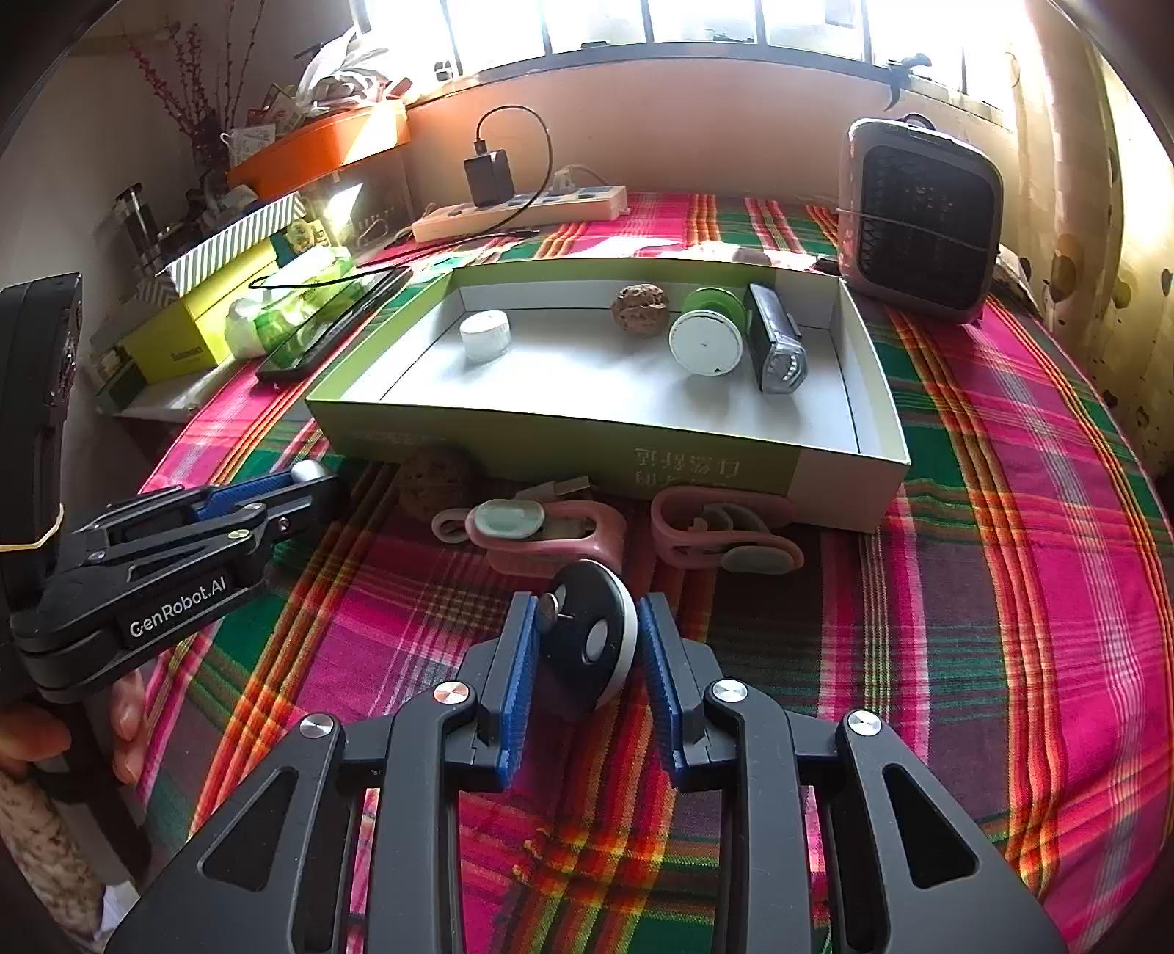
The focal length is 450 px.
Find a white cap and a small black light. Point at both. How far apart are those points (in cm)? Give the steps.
White cap: pixel (485, 333), depth: about 22.5 cm
Small black light: pixel (773, 346), depth: about 16.9 cm
Offset in the image plane: about 13.3 cm
Depth offset = 22.5 - 16.9 = 5.6 cm
Straight-line distance = sqrt(offset in the image plane^2 + depth offset^2) = sqrt(13.3^2 + 5.6^2) = 14.4 cm
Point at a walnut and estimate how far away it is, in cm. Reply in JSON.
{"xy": [436, 483], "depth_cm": 15.2}
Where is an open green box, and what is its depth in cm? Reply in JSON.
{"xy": [557, 441], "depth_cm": 14.6}
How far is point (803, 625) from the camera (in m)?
0.122
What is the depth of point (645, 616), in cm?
10.4
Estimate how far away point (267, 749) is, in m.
0.110
